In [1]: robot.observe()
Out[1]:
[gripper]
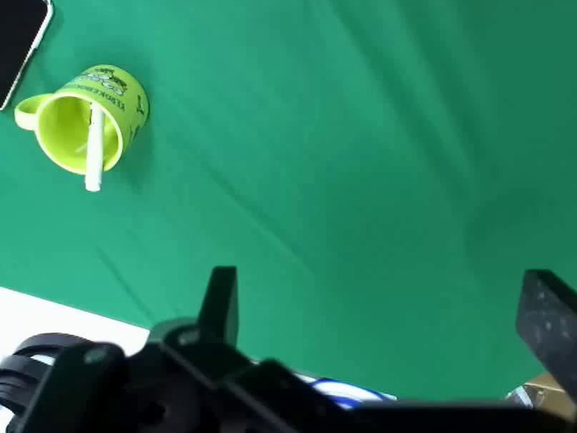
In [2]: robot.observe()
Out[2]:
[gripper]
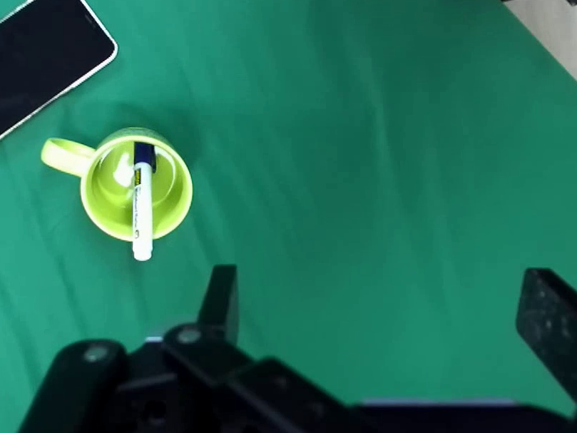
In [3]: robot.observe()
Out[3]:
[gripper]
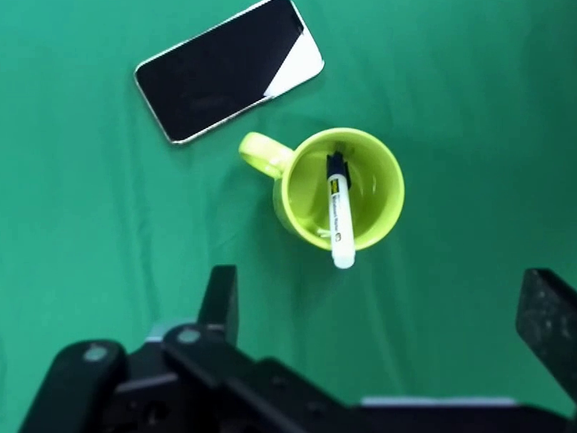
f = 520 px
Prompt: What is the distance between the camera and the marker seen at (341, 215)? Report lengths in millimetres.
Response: 364

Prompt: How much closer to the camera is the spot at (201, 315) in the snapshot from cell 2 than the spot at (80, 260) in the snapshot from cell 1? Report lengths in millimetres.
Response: 589

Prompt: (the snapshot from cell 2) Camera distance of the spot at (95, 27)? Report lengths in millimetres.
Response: 458

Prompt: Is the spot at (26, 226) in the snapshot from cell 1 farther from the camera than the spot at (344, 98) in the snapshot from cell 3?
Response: Yes.

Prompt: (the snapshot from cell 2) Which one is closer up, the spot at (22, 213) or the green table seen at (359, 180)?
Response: spot at (22, 213)

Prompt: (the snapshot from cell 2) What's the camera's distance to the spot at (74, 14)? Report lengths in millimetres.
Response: 451

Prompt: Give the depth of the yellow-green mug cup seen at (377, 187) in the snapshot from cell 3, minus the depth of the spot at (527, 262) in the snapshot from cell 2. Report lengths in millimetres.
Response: -256

